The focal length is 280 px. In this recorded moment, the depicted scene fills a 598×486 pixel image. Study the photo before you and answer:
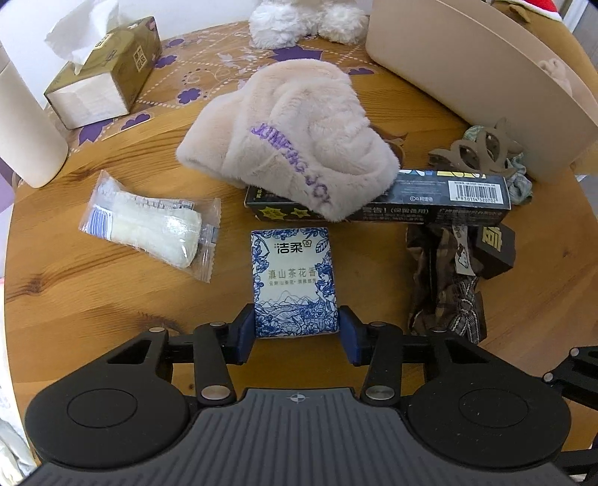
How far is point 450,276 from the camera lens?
14.2cm

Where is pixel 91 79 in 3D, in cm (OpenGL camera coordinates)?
(-19.6, 15.6, -17.4)

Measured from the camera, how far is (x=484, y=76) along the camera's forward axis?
0.181 metres

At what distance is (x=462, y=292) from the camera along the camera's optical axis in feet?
0.464

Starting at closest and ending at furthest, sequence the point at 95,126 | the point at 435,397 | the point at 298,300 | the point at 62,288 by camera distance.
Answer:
1. the point at 435,397
2. the point at 298,300
3. the point at 62,288
4. the point at 95,126

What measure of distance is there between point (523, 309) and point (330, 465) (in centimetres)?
23.1

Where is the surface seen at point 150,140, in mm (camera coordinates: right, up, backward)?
(-135, 96, -218)

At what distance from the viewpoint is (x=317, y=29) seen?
0.275m

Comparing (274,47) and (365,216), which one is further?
(274,47)

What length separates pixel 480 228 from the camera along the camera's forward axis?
16.2cm

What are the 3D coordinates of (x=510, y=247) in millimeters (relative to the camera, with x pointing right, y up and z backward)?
(154, -2, -159)

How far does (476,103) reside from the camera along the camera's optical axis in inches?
8.37

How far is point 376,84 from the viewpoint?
26.1cm

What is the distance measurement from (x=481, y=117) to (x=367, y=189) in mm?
204

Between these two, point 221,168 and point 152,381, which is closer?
point 152,381

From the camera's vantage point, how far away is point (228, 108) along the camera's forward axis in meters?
0.141

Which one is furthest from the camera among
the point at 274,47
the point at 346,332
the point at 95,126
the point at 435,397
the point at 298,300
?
the point at 274,47

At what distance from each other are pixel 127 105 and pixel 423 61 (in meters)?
0.308

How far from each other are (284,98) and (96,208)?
0.527ft

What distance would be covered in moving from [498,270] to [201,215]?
0.703 ft

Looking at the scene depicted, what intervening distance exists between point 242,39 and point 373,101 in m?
0.198

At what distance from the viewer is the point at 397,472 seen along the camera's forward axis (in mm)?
36

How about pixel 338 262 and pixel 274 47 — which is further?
pixel 274 47
